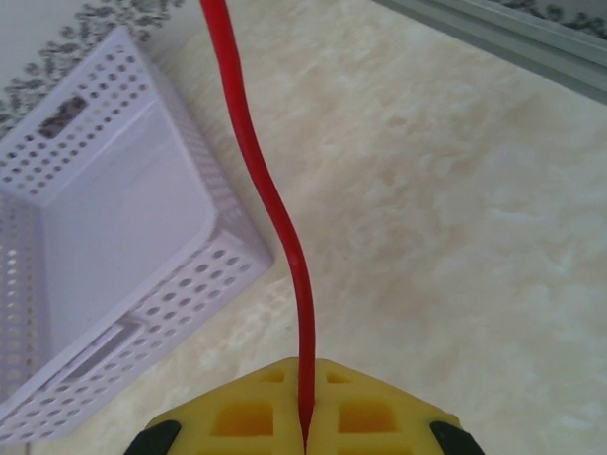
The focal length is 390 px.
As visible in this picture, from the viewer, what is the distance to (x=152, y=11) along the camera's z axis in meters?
0.47

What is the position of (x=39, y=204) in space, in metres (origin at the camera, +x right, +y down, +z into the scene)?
(-0.336, -0.029, 0.492)

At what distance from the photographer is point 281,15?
429 millimetres

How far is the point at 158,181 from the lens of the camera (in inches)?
15.82

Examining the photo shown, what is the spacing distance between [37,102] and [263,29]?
28.9 centimetres

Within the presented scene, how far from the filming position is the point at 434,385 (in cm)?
20.6

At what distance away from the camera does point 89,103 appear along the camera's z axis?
44.6cm

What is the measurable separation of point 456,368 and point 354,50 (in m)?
0.28

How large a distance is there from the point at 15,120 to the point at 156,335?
37.9cm

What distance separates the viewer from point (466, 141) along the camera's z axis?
25.8cm

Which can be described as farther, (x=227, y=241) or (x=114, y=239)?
(x=114, y=239)

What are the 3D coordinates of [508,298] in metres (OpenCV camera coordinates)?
(0.111, 0.038, 0.207)

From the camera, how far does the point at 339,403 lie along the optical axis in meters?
0.07

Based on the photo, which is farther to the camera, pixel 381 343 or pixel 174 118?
pixel 174 118

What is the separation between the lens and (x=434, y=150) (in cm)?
26.7

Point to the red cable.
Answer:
(256, 169)

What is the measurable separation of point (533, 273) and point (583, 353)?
0.04 m

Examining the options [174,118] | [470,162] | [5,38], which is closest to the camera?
[470,162]
